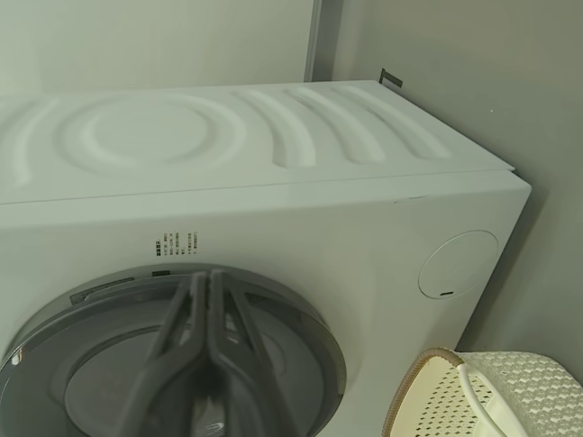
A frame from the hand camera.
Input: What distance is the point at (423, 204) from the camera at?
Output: 529 mm
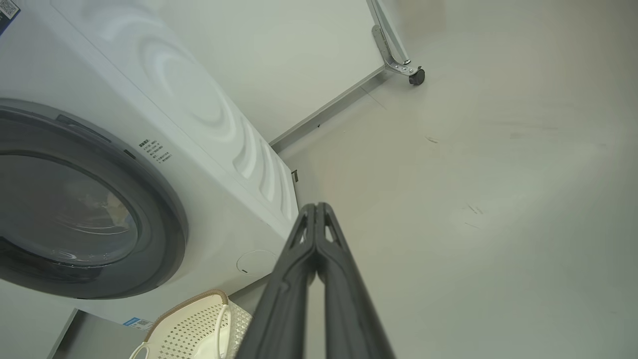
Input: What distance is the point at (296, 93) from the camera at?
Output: 1046 mm
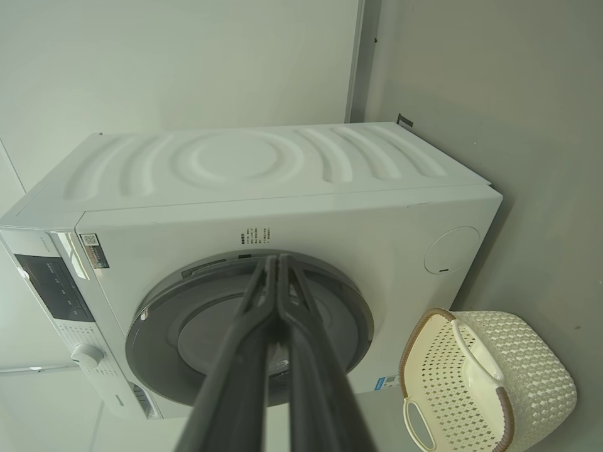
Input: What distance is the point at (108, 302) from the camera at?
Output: 488 mm
